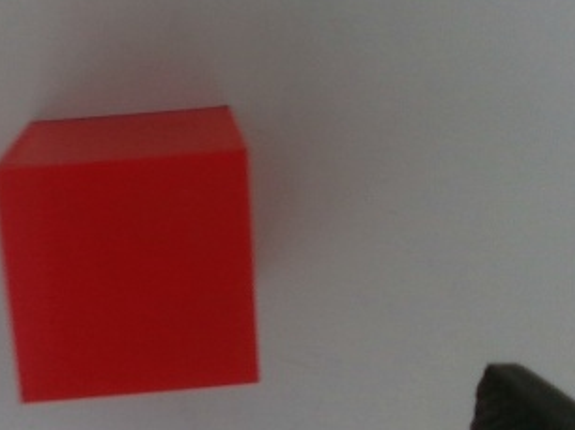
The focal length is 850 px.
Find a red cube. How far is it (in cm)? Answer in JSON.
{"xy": [126, 256], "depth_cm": 16.1}
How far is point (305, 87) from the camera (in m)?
0.207
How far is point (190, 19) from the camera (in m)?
0.202
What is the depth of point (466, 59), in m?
0.207
